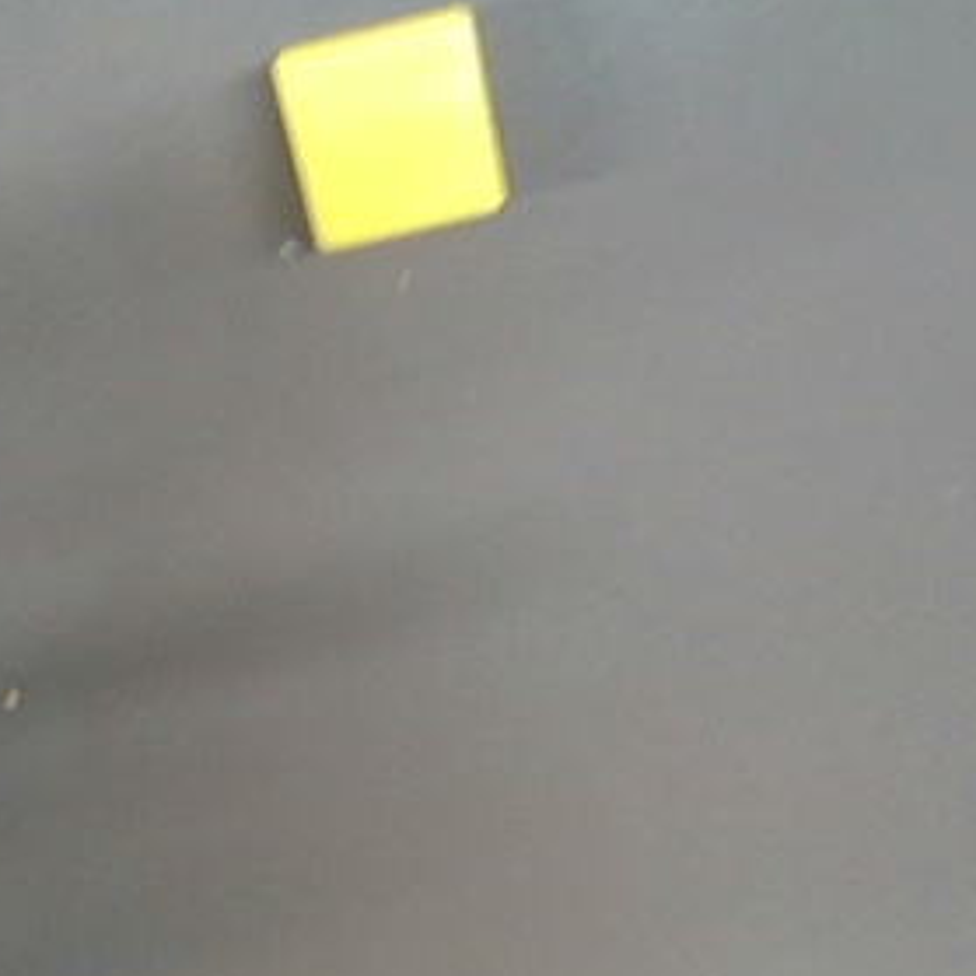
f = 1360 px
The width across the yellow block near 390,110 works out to 0.052 m.
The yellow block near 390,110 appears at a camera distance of 0.343 m.
